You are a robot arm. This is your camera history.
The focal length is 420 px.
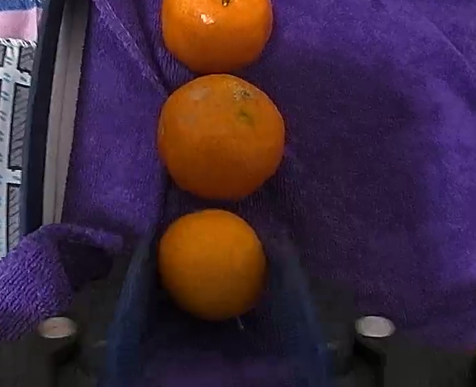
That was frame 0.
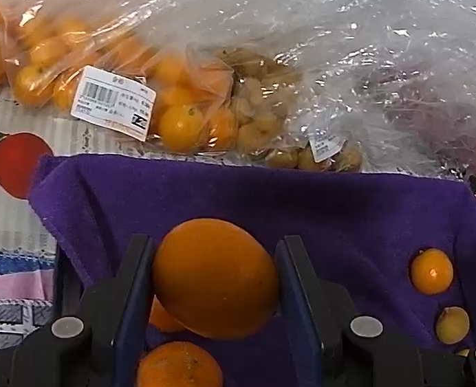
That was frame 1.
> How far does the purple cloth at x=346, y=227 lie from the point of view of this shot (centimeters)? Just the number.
29.9
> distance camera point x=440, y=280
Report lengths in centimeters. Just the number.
28.3
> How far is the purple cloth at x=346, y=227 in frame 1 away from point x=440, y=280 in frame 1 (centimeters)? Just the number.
8.3
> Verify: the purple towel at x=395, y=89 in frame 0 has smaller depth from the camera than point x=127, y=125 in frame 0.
no
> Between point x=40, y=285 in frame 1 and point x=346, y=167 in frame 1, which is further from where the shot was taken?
point x=346, y=167 in frame 1
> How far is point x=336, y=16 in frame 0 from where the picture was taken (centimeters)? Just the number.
19.6
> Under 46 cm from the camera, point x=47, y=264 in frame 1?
yes
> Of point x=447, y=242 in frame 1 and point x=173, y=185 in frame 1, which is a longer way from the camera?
point x=447, y=242 in frame 1
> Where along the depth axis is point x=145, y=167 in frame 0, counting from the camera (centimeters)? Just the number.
14.3
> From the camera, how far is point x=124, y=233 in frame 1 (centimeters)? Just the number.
24.1
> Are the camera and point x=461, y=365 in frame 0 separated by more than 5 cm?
yes
